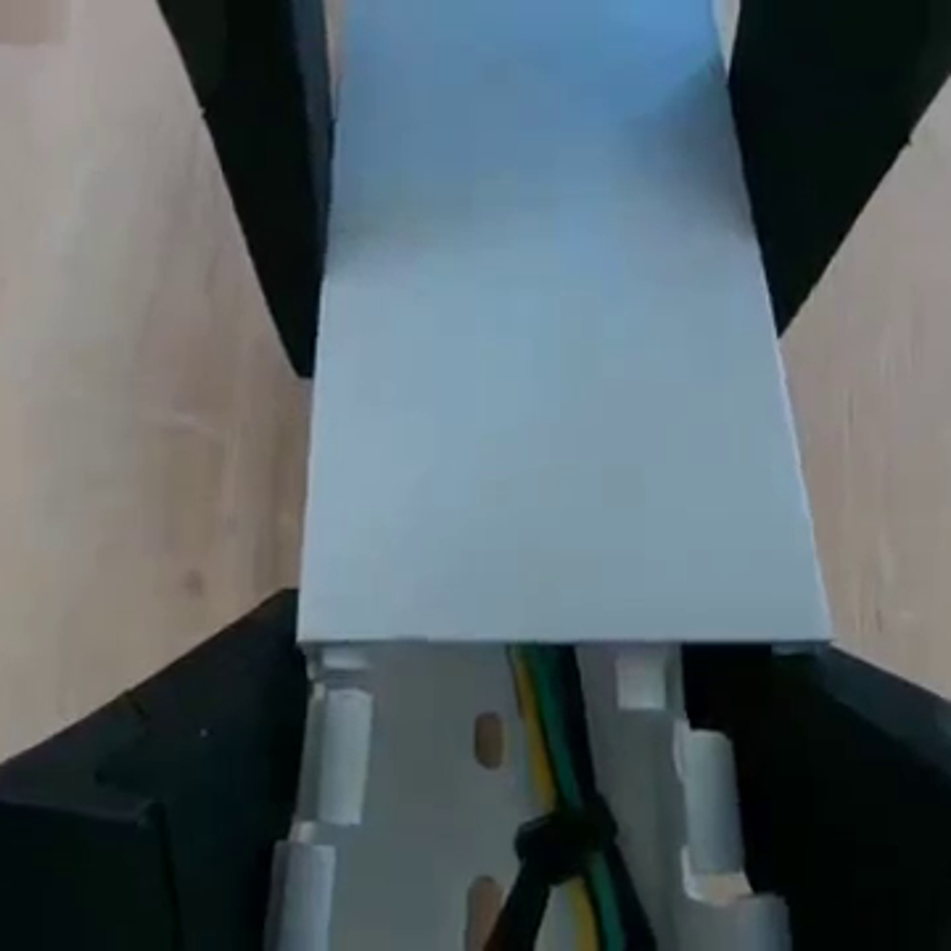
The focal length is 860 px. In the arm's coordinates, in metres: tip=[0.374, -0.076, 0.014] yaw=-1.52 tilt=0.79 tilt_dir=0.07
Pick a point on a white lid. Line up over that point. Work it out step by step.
White lid: pixel (550, 397)
Where the gripper would land: (477, 634)
Offset right in the picture: about 0.006 m
Offset up in the picture: about 0.015 m
Picture right, in the arm's axes = (cos(yaw), sin(yaw)) = (cos(-1.52), sin(-1.52)) = (0.051, -0.999)
Picture up, in the arm's axes = (-sin(yaw), cos(yaw)) = (0.999, 0.051)
Move = offset right * picture right + offset up * picture up = 0.006 * (0.051, -0.999) + 0.015 * (0.999, 0.051) = (0.015, -0.005) m
New position = tip + move = (0.374, -0.076) + (0.015, -0.005) = (0.389, -0.081) m
Length of the move = sqrt(0.015^2 + (-0.005)^2) = 0.016 m
Already lined up (within 0.02 m)? 0.016 < 0.02, so yes
